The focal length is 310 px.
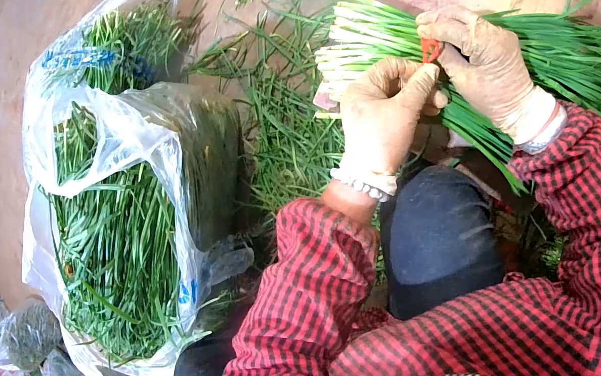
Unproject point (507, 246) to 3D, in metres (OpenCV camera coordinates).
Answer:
(0.487, 0.137, 0.609)

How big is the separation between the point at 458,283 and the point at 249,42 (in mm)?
716

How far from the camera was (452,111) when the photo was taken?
28.8 cm

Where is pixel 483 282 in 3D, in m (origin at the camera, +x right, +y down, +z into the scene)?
(0.180, 0.094, 0.260)

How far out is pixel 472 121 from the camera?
28.5 cm

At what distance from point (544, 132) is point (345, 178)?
0.19 meters

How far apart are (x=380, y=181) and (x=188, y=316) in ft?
1.26

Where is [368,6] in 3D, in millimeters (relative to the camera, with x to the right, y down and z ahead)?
(62, -195, 286)

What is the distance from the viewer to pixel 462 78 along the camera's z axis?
0.23 metres

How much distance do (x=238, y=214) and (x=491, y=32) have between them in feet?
2.35

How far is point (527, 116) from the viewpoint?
212mm

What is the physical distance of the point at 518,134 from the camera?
22.4 centimetres

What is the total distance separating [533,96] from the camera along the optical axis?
209 mm

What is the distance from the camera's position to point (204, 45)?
2.521ft

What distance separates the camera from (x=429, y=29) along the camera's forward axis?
24.0 centimetres

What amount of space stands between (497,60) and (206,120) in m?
0.56

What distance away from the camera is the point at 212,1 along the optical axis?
2.411 ft
